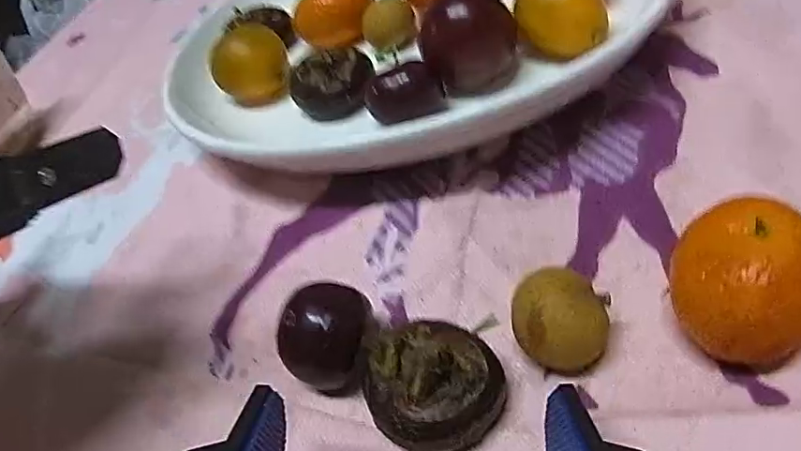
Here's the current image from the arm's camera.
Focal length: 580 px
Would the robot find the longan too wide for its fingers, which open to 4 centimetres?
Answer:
No
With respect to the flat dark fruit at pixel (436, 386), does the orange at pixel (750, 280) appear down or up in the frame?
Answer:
Up
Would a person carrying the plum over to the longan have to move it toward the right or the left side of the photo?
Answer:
Right
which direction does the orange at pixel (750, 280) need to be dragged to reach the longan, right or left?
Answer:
Left
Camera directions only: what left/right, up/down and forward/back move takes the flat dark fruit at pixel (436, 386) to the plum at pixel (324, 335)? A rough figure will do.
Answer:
Left: 3 centimetres, then up: 1 centimetre, then forward: 1 centimetre
